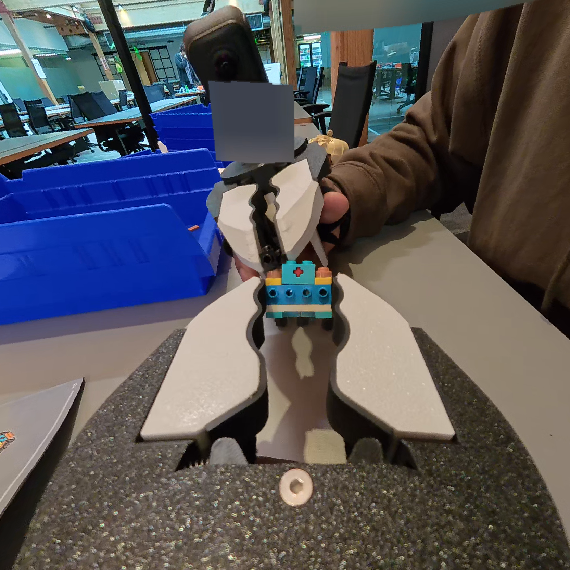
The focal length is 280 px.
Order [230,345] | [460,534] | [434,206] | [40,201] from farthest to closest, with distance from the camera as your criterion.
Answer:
[40,201] → [434,206] → [230,345] → [460,534]

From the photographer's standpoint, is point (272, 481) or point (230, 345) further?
point (230, 345)

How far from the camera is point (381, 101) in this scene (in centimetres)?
475.7

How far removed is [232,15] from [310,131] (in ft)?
4.142

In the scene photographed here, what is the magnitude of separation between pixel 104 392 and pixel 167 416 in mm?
189

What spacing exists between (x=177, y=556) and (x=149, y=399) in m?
0.037

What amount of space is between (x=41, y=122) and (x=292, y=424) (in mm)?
6256

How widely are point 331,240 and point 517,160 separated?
0.176 meters

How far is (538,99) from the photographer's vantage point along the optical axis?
0.210 meters

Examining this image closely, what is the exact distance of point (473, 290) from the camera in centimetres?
25.1

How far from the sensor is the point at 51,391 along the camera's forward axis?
0.716ft

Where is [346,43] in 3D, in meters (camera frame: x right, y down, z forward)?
(0.303, -1.147, 1.367)

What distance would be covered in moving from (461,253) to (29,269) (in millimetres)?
422

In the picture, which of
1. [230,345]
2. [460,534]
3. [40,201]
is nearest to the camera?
[460,534]

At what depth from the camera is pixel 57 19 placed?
549.6 cm

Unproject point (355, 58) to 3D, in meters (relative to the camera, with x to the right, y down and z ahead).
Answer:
(0.352, -1.105, 1.398)

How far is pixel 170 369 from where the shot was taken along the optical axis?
7.9 cm

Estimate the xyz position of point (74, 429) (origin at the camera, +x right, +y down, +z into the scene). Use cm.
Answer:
(-14.3, 10.0, 19.2)

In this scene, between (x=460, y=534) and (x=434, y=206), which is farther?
(x=434, y=206)

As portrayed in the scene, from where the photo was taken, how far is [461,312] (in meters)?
0.232

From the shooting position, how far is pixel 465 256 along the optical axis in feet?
0.964

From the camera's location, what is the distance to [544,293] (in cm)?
22.4
